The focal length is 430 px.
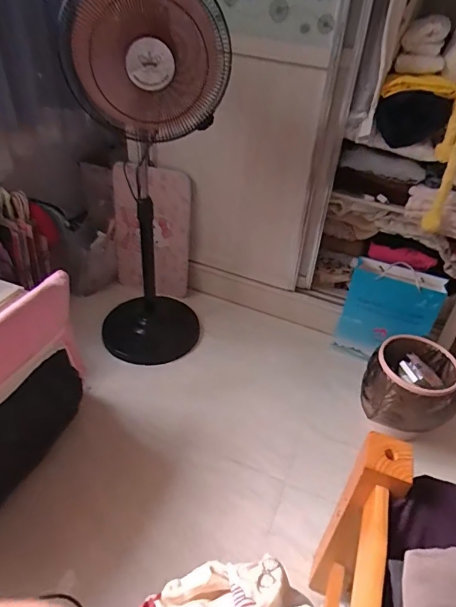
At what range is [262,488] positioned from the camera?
1.098m

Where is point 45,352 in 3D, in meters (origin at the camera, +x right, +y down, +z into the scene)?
(-0.385, 0.102, 0.927)

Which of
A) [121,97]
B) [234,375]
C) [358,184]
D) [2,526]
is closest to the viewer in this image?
[121,97]

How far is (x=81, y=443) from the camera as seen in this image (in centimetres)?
115.7

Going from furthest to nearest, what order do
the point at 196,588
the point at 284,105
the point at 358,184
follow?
the point at 358,184 → the point at 284,105 → the point at 196,588

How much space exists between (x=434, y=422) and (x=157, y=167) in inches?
44.53

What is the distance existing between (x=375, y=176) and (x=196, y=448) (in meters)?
0.933

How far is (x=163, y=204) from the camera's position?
4.882 feet

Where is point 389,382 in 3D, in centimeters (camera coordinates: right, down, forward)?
(41.3, 20.3, 109.1)

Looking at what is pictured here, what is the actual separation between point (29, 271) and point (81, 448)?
63.4 centimetres

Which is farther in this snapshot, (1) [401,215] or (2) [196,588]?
(1) [401,215]

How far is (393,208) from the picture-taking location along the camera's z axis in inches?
51.40

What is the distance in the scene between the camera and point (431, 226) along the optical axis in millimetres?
1209

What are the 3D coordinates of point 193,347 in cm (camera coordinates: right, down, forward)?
(-11.6, 14.9, 145.9)

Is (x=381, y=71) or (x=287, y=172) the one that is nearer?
(x=381, y=71)

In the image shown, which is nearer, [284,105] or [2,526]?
[2,526]

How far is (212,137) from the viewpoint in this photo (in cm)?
128.4

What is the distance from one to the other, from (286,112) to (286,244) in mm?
457

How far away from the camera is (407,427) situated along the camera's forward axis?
3.546 feet

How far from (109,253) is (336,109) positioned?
93.9cm

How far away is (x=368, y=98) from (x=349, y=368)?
808 millimetres

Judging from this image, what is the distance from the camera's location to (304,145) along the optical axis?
1265 mm

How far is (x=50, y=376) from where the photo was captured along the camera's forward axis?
3.214 feet
